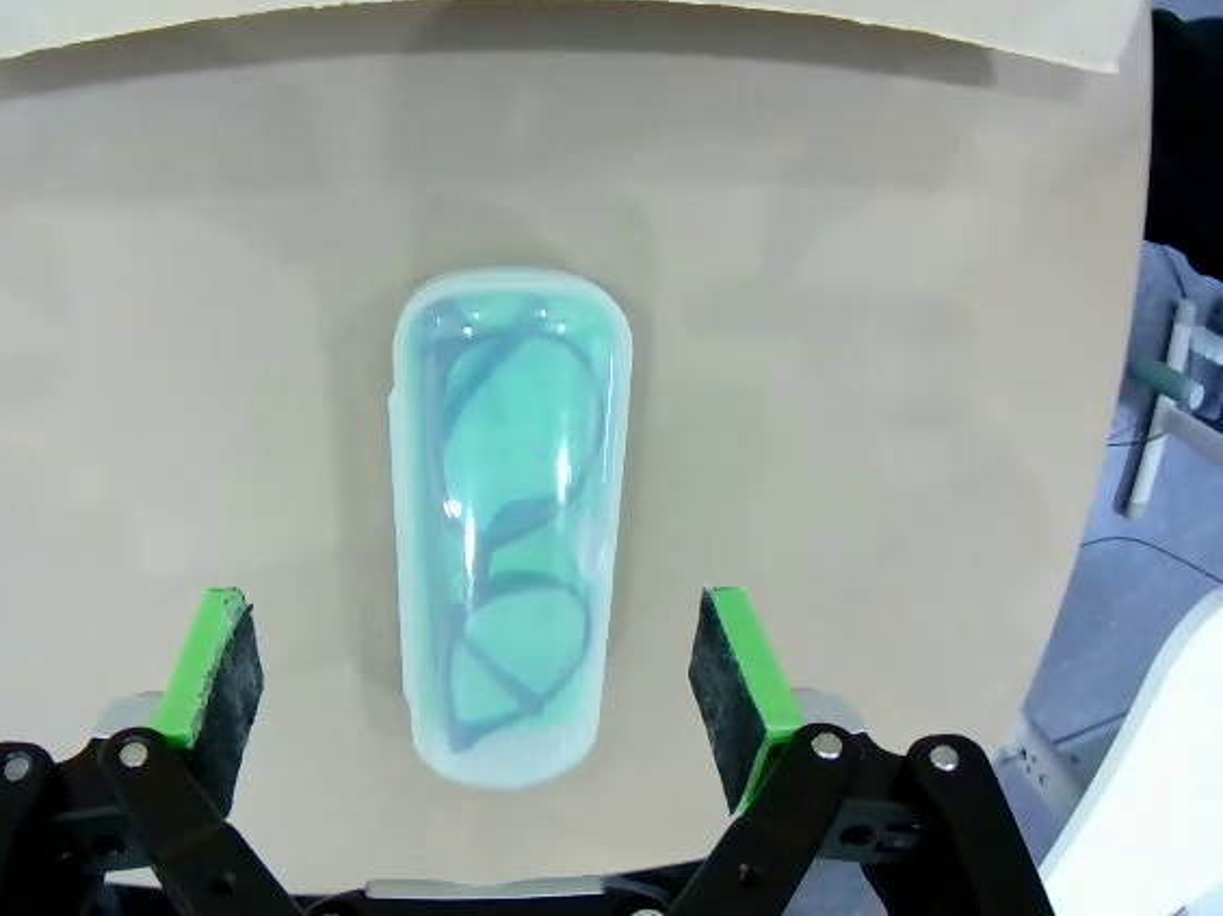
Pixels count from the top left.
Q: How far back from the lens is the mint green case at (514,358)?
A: About 0.197 m
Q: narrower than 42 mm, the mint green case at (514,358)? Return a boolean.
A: False
